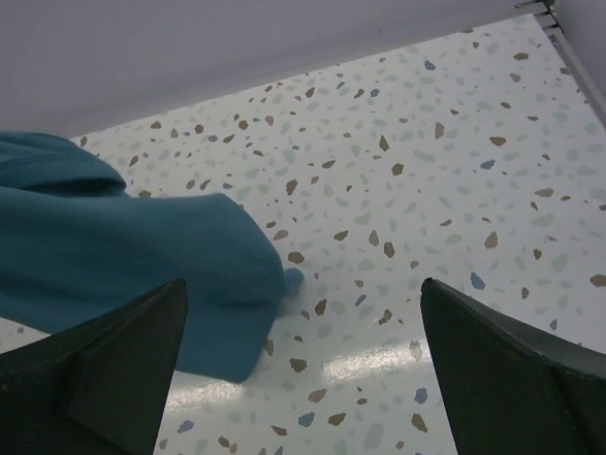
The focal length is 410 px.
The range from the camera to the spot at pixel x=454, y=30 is 61.6 centimetres.
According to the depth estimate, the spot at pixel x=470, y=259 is 45.7 centimetres from the camera.
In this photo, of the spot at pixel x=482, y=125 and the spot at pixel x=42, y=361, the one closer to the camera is the spot at pixel x=42, y=361.
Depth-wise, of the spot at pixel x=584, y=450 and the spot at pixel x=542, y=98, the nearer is the spot at pixel x=584, y=450.
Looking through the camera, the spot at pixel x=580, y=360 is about 7.4 centimetres away.
